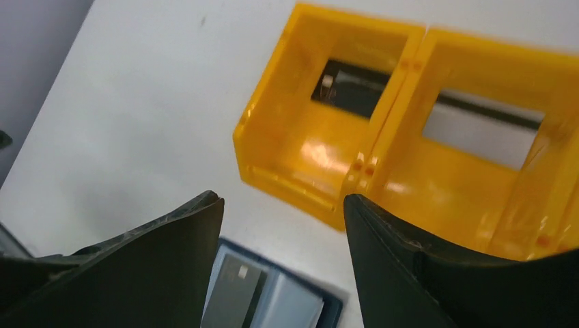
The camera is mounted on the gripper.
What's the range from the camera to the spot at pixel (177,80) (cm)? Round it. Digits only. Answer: 41
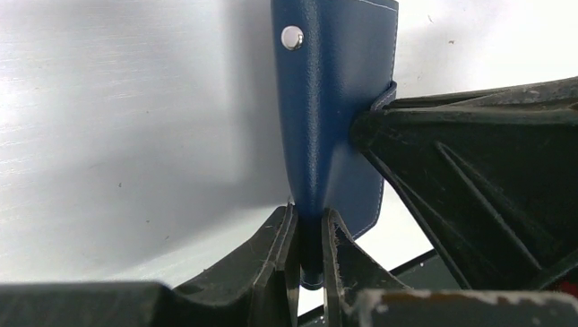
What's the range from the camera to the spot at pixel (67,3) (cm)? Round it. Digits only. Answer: 12
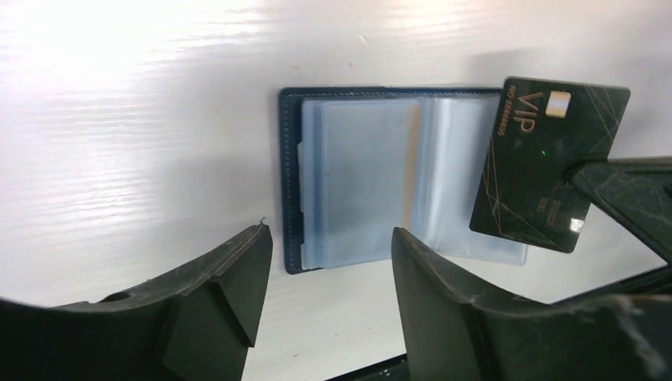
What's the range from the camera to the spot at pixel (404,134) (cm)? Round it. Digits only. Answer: 19
